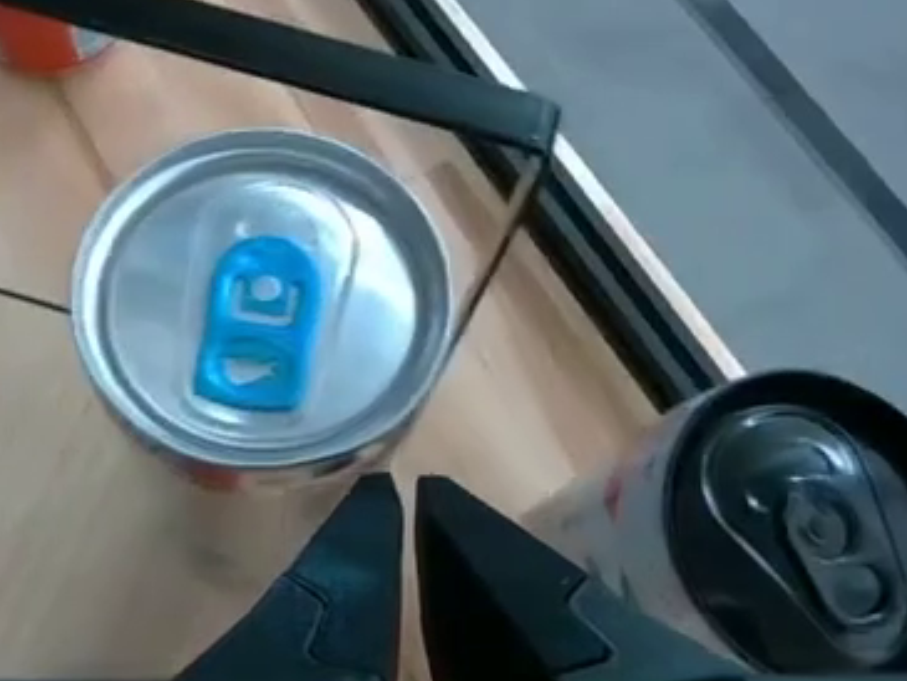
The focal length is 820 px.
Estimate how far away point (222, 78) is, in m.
0.344
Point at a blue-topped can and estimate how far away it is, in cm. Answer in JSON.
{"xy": [264, 301], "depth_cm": 10.9}
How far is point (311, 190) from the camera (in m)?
0.117
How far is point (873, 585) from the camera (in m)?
0.128
